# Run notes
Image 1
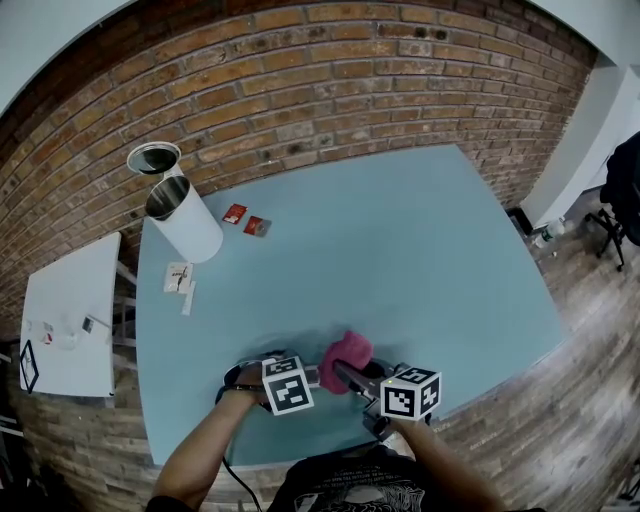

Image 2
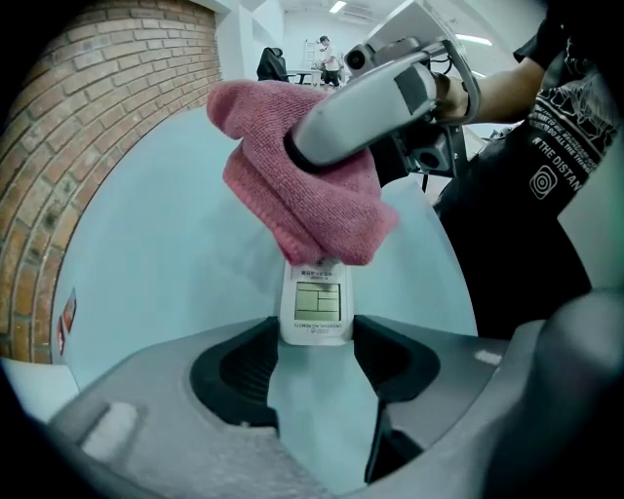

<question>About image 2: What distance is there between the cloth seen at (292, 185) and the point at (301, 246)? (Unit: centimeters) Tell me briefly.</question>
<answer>Roughly 4.0 cm in a straight line.</answer>
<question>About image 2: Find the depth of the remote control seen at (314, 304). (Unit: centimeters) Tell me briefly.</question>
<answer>Depth: 7.2 cm.</answer>
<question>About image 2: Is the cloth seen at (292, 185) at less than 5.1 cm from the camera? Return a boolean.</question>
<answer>False</answer>
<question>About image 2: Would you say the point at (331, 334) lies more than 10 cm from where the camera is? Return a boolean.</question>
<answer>False</answer>
